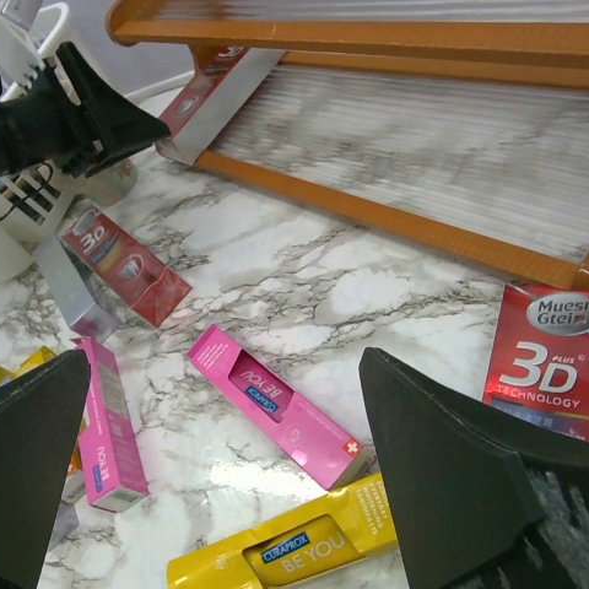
Q: Is rightward gripper motion going to take it away from the pink carton seen at (304,432)? Return JSON.
A: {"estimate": false}
Q: In image coordinates, is the red carton seen at (550,350) located right or left of the pink carton seen at (304,432)? Return JSON.
A: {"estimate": "right"}
